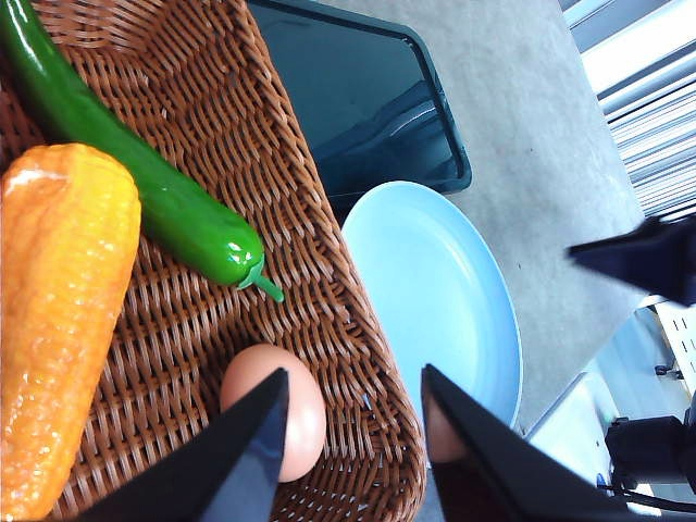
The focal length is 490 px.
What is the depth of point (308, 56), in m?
0.367
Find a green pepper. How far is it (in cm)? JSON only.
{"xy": [197, 228], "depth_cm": 21.7}
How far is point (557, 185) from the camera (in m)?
0.651
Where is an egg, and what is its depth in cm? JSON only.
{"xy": [257, 361], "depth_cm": 22.1}
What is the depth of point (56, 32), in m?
0.228
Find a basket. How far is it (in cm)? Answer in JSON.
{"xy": [182, 67], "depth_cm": 25.9}
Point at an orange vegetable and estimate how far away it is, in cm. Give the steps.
Position in the image: (71, 206)
Edge pixels: (69, 473), (71, 144)
Size in the image = √((71 − 69)² + (473 − 144)²) = 329 px
Physical size ≈ 11.2 cm
Depth = focal length × physical size ÷ size in the image = 490 × 11.2 ÷ 329 = 16.7 cm
